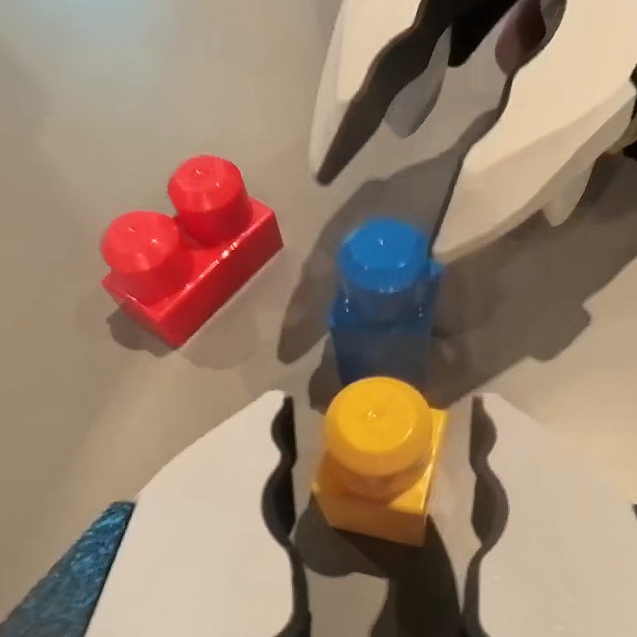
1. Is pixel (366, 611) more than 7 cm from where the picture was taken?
yes
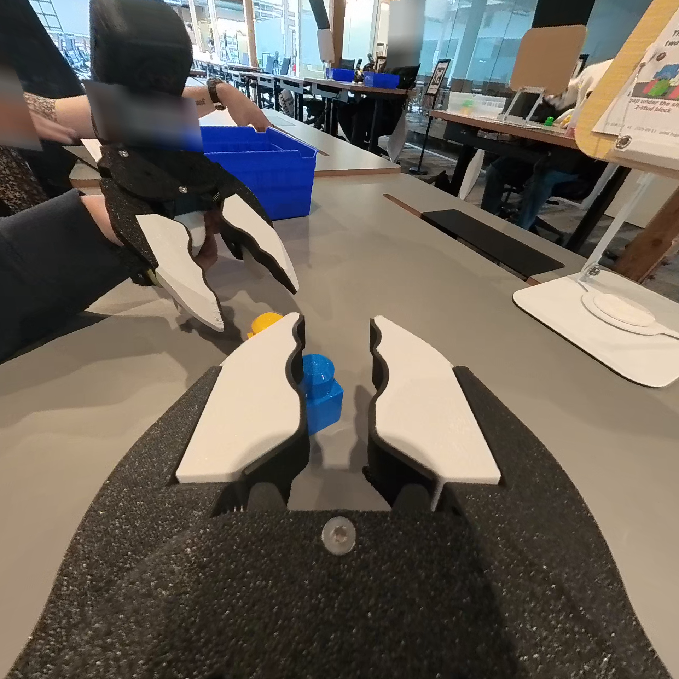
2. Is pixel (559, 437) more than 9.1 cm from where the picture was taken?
yes
